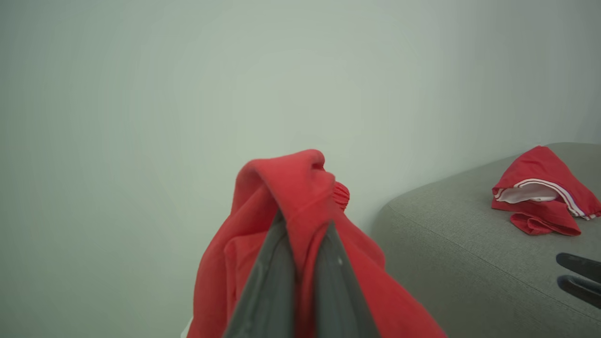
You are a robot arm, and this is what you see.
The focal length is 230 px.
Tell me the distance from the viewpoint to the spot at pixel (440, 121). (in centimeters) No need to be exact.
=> I'd say 74 cm.
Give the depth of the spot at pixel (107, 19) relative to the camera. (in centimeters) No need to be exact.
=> I'd say 38 cm.
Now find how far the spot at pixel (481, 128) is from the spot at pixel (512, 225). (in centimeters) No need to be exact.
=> Estimated: 51 cm.
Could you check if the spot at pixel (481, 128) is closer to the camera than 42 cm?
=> no
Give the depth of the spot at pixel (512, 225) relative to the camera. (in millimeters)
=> About 458 mm.
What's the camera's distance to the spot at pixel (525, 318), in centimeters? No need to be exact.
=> Roughly 35 cm from the viewpoint.
